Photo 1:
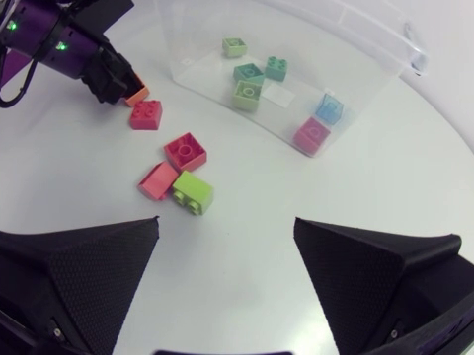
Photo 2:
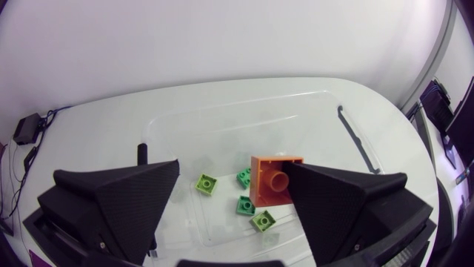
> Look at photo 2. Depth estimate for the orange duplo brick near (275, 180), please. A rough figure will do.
Estimated at 10 cm.
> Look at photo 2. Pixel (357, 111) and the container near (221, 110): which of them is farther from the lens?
I think pixel (357, 111).
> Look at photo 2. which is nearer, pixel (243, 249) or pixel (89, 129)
Pixel (243, 249) is closest.
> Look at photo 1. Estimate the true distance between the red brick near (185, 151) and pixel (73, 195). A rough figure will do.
Roughly 14 cm.
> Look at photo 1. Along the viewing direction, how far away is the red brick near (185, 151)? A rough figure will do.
Looks like 22 cm.
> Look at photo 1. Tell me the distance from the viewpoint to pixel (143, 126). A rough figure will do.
Close to 24 cm.
